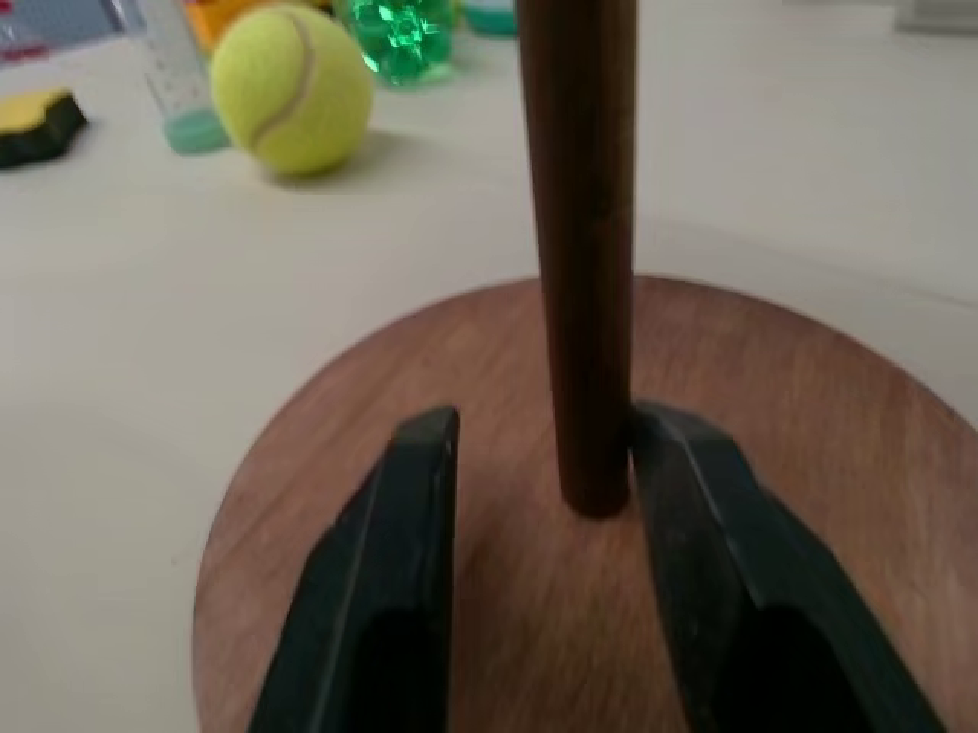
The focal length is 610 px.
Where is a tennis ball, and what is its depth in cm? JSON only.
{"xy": [291, 77], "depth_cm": 22.3}
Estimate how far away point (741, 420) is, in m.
0.12
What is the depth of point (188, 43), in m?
0.28
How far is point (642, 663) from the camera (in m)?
0.09
